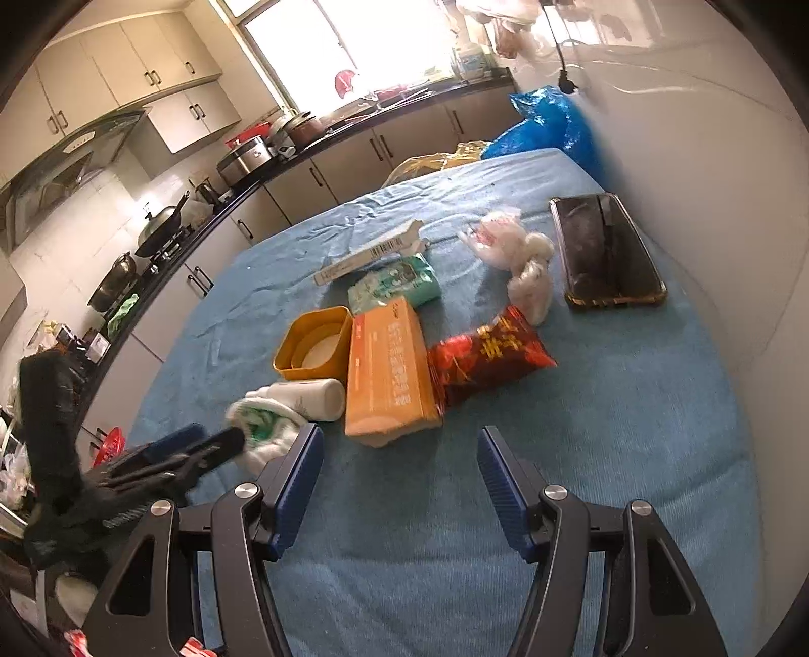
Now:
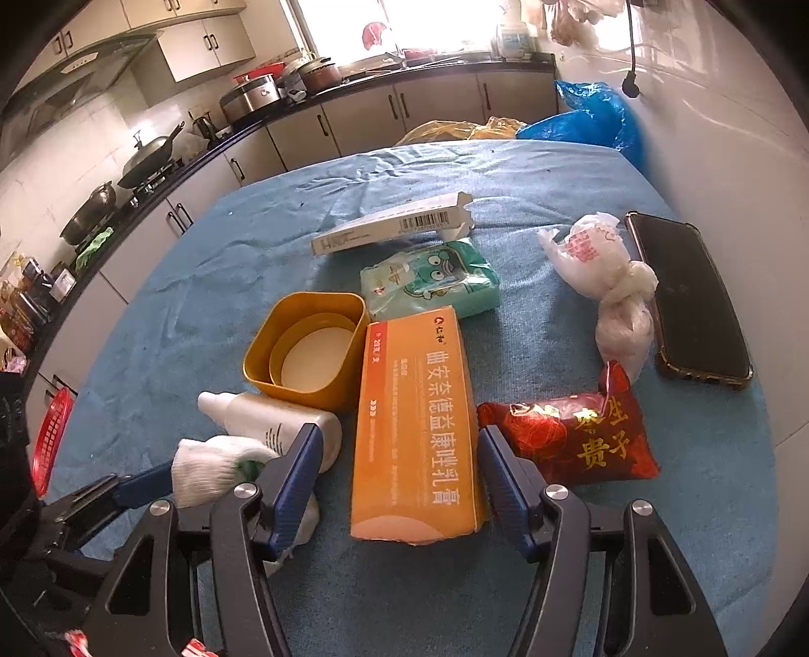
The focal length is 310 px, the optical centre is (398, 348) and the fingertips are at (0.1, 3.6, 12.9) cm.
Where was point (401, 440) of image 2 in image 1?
[374, 374]
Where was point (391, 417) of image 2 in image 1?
[368, 364]
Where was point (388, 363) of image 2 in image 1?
[365, 336]
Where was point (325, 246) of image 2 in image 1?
[324, 278]
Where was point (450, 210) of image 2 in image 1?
[402, 235]
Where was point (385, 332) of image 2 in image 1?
[362, 320]
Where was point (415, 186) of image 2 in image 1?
[389, 222]
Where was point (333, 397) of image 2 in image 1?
[335, 366]
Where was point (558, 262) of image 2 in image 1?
[477, 251]
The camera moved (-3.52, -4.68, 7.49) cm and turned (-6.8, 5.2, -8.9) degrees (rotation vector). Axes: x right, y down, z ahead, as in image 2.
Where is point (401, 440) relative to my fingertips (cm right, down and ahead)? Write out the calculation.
Same point in image 1: (374, 374)
Lens distortion: small
Corrected for the turn = (374, 374) rotated by (6.8, -5.2, 8.9) degrees = (345, 331)
Disparity in y = 331 - 440 = -109 px
Pixels from centre = 331 - 348 = -17 px
Depth = (focal length * move down - pixels from centre * move ahead) / disparity = (310 * (-4.68) - (-17) * 7.49) / (-109) = (-1450.8 - (-127.33)) / (-109) = -1323.47 / (-109) = 12.1 cm
Right of the camera = (x - centre x) * depth / focal length = (401 - 398) * 12.1 / 310 = 0.1 cm
Down from the camera = (y - centre y) * depth / focal length = (440 - 348) * 12.1 / 310 = 3.6 cm
Offset = (right, down, depth) - fingertips = (0.1, 3.6, 12.1) - (0.1, 3.6, 12.9) = (0.0, 0.0, -0.8) cm
Between the fingers? yes
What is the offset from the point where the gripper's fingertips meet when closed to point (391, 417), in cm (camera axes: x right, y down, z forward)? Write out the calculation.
Same point in image 1: (368, 364)
Lens distortion: small
Corrected for the turn = (368, 364) rotated by (6.8, -5.2, 8.9) degrees = (340, 320)
Disparity in y = 320 - 417 = -97 px
Pixels from centre = 320 - 348 = -28 px
Depth = (focal length * move down - pixels from centre * move ahead) / disparity = (310 * (-4.68) - (-28) * 7.49) / (-97) = (-1450.8 - (-209.72)) / (-97) = -1241.08 / (-97) = 12.8 cm
Right of the camera = (x - centre x) * depth / focal length = (391 - 398) * 12.8 / 310 = -0.3 cm
Down from the camera = (y - centre y) * depth / focal length = (417 - 348) * 12.8 / 310 = 2.8 cm
Offset = (right, down, depth) - fingertips = (-0.3, 2.8, 12.8) - (0.1, 3.6, 12.9) = (-0.4, -0.8, -0.1) cm
Between the fingers? yes
